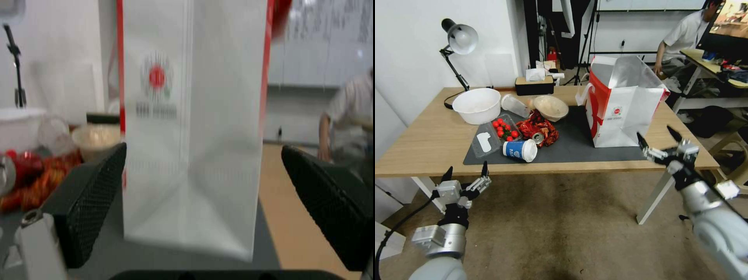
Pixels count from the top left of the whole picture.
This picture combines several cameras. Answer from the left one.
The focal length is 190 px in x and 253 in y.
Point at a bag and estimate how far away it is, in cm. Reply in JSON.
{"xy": [194, 136], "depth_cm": 25.1}
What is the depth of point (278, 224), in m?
0.299
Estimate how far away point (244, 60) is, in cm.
22.2
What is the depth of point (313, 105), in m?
2.632
